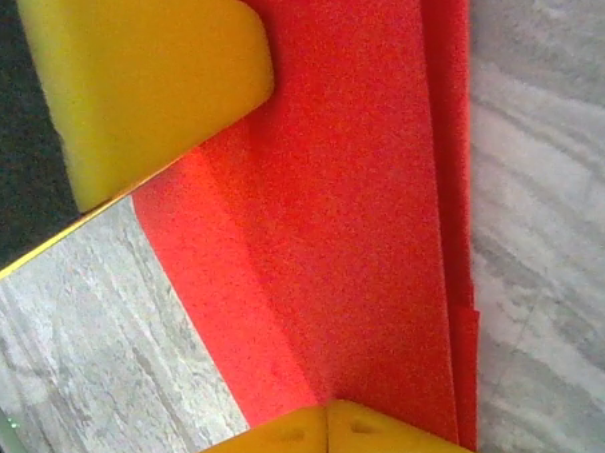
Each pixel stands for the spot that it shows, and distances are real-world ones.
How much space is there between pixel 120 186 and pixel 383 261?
0.125 feet

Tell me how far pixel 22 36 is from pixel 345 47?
4.1 centimetres

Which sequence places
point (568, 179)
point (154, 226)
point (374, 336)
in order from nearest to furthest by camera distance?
point (568, 179) < point (374, 336) < point (154, 226)

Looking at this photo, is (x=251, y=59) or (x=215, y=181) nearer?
(x=251, y=59)

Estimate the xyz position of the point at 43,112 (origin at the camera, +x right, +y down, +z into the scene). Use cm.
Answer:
(-3.1, -1.4, 6.4)

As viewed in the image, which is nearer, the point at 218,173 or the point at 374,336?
the point at 374,336

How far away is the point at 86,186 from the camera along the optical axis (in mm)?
66

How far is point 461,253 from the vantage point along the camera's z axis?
69mm

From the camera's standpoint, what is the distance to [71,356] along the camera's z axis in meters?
0.197

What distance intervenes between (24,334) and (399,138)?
0.739ft

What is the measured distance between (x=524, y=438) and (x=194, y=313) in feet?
0.259

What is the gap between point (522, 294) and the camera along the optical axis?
0.065 m

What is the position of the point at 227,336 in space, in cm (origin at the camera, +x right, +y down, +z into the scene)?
(-1.6, 2.4, 11.5)

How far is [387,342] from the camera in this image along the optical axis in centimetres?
7.9

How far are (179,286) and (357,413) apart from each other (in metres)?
0.060

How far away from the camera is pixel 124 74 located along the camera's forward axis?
0.224 feet

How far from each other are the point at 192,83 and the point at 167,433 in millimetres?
110

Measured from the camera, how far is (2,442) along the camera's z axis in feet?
1.093

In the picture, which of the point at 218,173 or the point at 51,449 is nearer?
the point at 218,173

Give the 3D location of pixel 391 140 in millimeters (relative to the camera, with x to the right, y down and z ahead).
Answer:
(12, -12, 72)

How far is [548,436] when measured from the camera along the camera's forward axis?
0.066m

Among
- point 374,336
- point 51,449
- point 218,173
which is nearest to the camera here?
point 374,336

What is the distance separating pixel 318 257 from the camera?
0.288 ft
